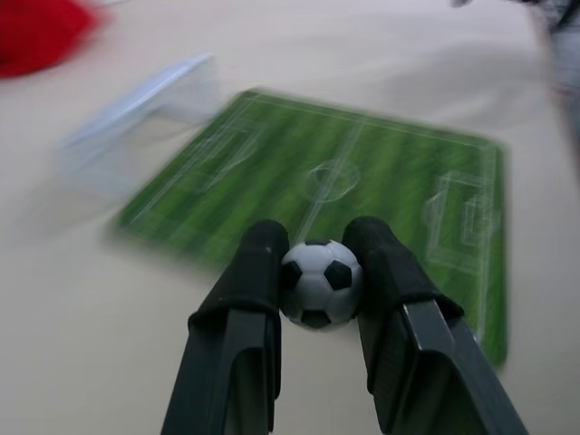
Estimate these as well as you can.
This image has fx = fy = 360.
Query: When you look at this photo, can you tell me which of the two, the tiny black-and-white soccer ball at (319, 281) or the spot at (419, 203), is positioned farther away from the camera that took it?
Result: spot at (419, 203)
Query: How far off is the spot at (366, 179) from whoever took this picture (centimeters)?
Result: 25.5
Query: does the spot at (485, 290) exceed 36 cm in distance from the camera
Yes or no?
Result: no
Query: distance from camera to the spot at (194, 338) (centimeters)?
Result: 6.1
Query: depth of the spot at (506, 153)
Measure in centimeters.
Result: 26.7
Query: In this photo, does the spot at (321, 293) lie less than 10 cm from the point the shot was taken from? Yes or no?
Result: yes
